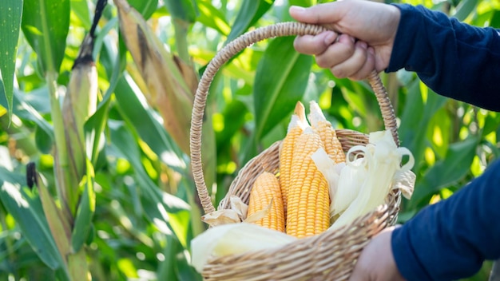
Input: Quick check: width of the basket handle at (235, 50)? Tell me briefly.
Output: About 26.0 cm.
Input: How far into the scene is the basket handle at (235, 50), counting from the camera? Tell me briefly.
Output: Depth: 118.8 cm.
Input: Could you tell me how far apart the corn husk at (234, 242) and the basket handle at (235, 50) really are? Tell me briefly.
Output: My estimate is 28.0 cm.
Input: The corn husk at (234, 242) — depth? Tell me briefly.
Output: Roughly 104.5 cm.
